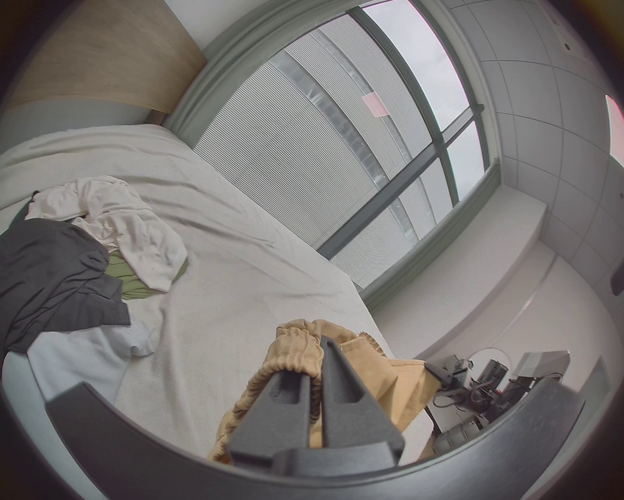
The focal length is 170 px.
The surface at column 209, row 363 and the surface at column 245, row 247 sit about 41.6 centimeters from each other.
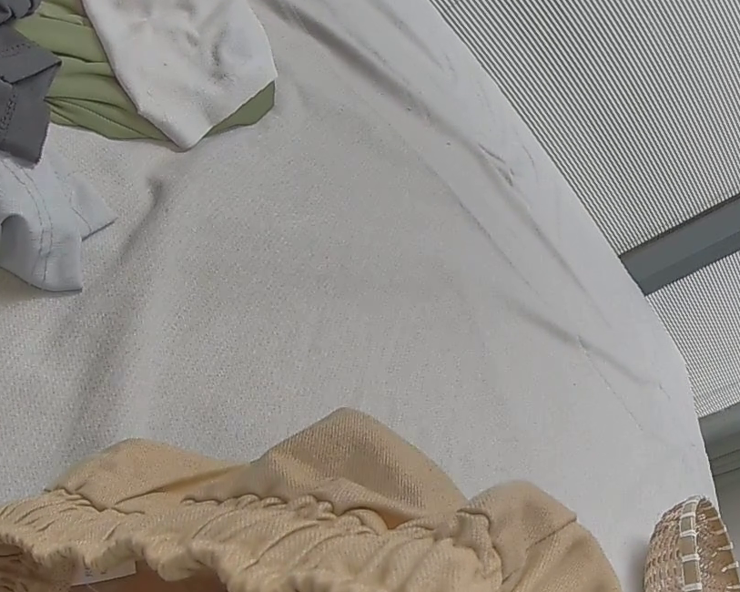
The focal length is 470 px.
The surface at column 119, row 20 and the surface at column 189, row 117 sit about 7.6 centimeters from each other.
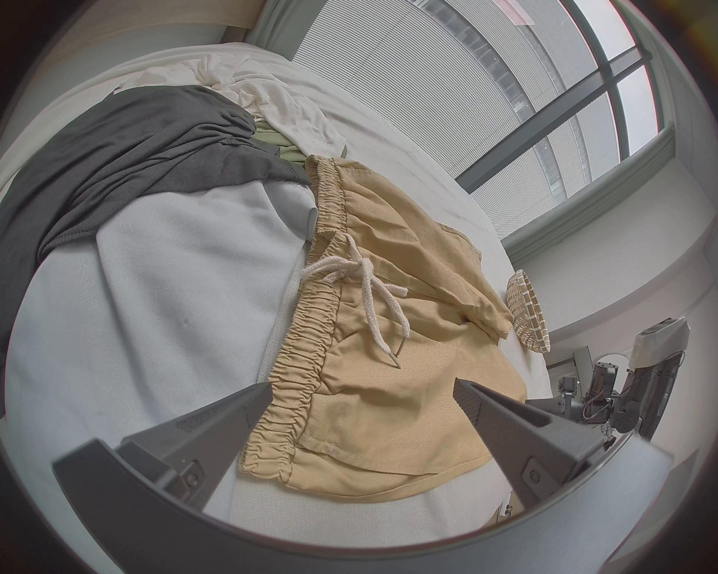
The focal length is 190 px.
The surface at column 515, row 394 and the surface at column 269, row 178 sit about 48.5 centimeters from each other.
